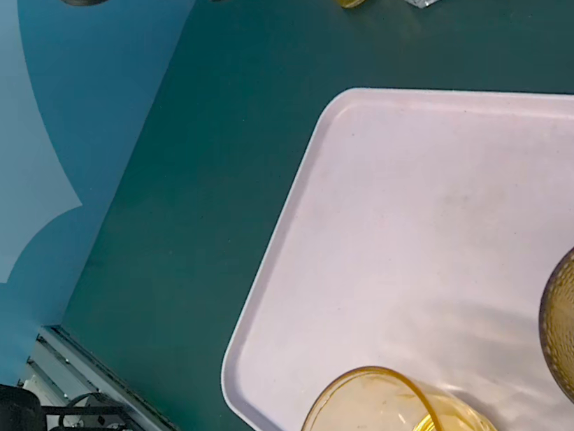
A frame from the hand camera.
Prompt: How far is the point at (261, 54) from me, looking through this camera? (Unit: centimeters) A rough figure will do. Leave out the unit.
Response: 58

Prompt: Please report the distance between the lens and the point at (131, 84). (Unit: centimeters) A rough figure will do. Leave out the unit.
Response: 76

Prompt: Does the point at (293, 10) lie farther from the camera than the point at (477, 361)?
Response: Yes

